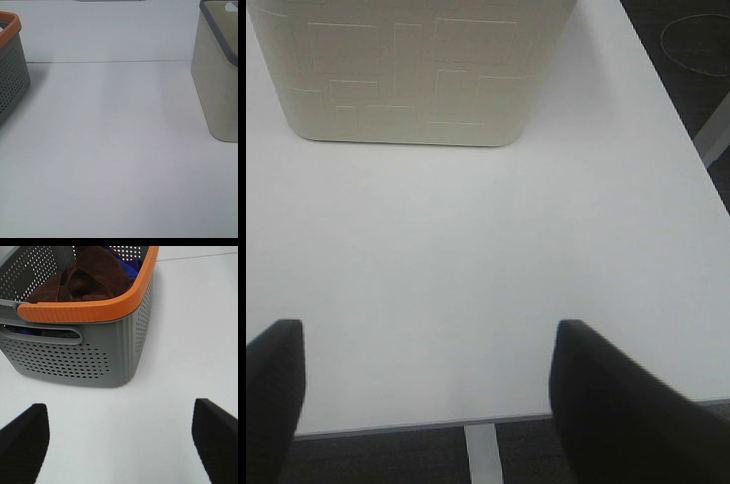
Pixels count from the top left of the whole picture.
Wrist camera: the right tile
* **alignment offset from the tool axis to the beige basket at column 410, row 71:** 8 mm left, 47 mm up
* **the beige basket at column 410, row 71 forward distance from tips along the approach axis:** 265 mm
